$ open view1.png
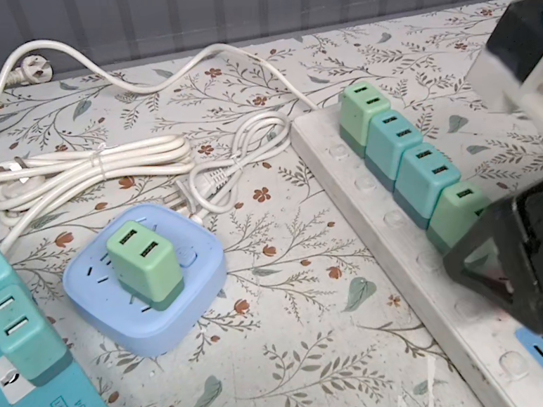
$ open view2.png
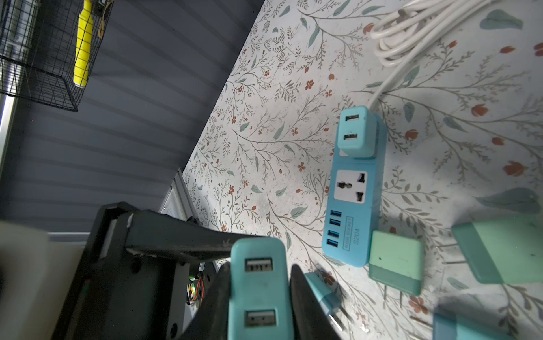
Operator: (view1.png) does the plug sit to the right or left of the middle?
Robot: left
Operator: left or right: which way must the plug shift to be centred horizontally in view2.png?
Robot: left
